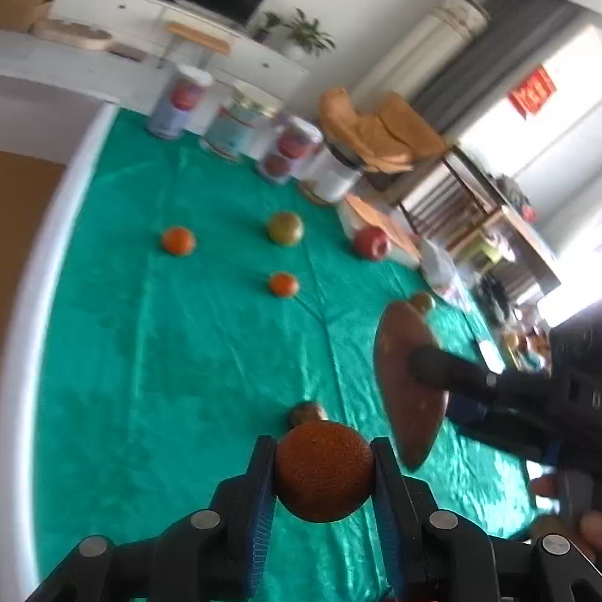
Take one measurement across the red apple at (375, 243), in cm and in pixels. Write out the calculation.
True span ≈ 7.1 cm
Opposite edges: (352, 239), (390, 247)
Span in the image = √((390 − 352)² + (247 − 239)²) = 39 px
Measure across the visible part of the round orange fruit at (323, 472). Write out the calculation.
True span ≈ 3.1 cm
Opposite edges: (323, 419), (323, 522)
Span in the image = 522 − 419 = 103 px
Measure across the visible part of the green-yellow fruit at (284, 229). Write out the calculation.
True span ≈ 5.3 cm
Opposite edges: (267, 229), (304, 229)
Span in the image = 304 − 267 = 37 px
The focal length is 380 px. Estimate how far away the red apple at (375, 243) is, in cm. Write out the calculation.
Distance from the camera = focal length × true span ÷ span in the image = 380 × 7.1 ÷ 39 = 69.2 cm
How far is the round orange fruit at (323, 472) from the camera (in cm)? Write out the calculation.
Distance from the camera = focal length × true span ÷ span in the image = 380 × 3.1 ÷ 103 = 11.4 cm
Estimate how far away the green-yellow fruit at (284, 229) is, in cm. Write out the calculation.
Distance from the camera = focal length × true span ÷ span in the image = 380 × 5.3 ÷ 37 = 54.4 cm
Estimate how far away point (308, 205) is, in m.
0.674
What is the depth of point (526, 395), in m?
0.163
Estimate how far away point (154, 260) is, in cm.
37.2
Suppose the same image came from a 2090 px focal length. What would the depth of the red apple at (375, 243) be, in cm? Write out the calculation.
Distance from the camera = focal length × true span ÷ span in the image = 2090 × 7.1 ÷ 39 = 380.5 cm
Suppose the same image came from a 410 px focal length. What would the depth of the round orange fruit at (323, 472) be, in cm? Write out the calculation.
Distance from the camera = focal length × true span ÷ span in the image = 410 × 3.1 ÷ 103 = 12.3 cm
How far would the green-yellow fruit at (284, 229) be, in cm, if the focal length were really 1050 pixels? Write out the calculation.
Distance from the camera = focal length × true span ÷ span in the image = 1050 × 5.3 ÷ 37 = 150.4 cm
